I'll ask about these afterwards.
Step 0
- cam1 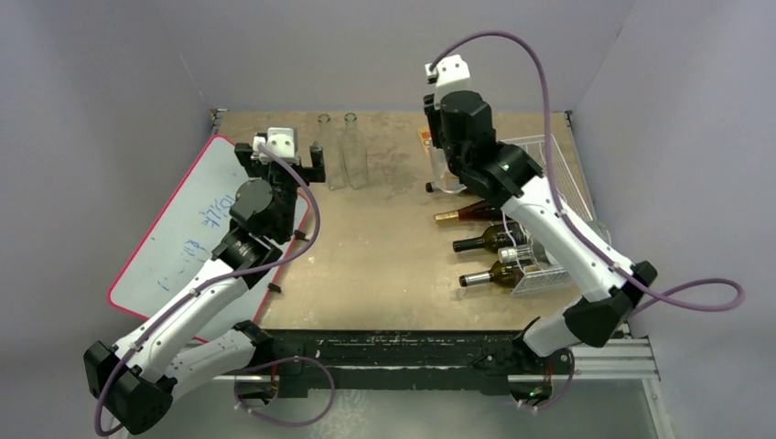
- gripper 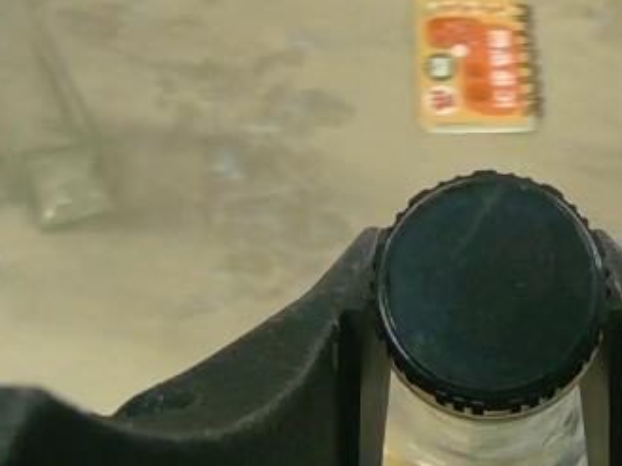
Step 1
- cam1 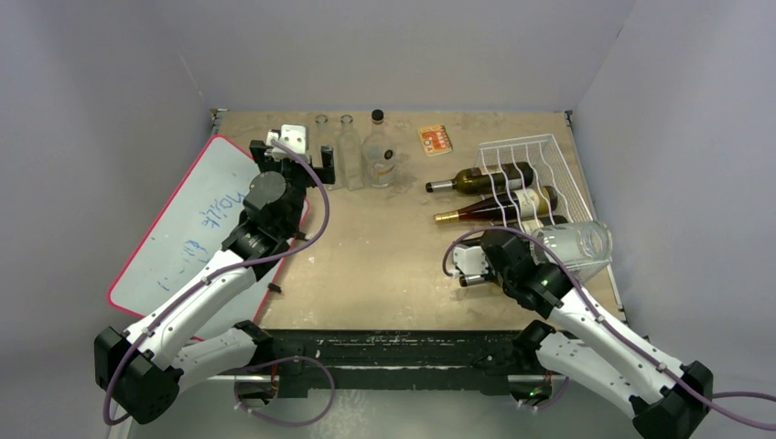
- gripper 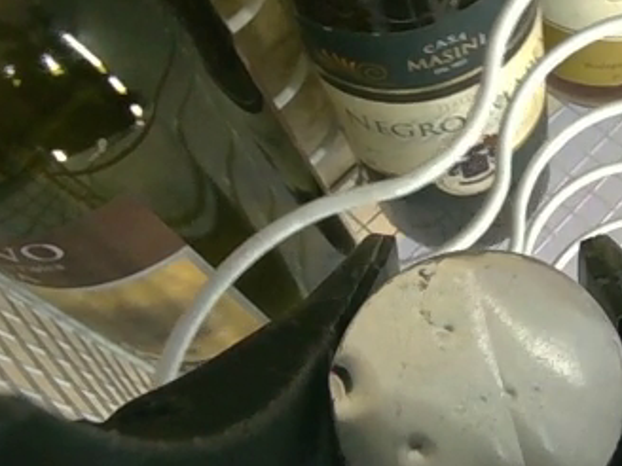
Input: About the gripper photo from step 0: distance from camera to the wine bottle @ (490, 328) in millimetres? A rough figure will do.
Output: 96
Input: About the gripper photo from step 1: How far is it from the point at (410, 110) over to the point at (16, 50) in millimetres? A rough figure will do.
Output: 114
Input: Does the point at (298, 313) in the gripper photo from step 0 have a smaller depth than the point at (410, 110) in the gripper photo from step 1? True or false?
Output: true
